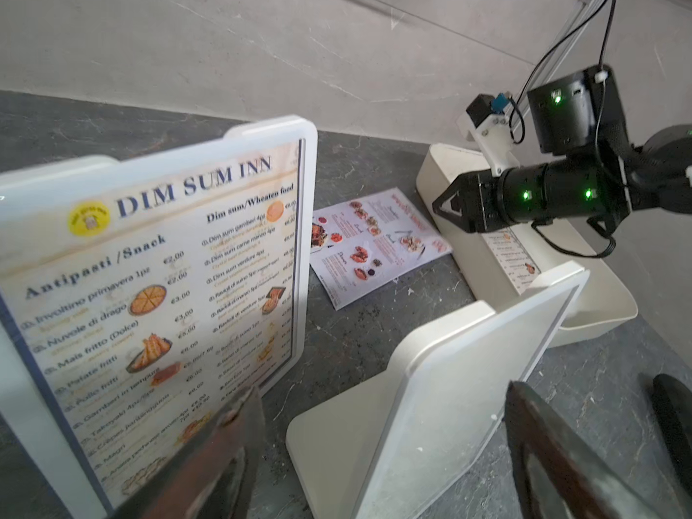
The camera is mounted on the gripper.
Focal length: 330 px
The remaining forward travel before the fingers are even with the DIM SUM INN menu at (136, 285) is 59 mm.
The TCP must translate sideways to align with the DIM SUM INN menu at (136, 285), by 112 mm to the left.
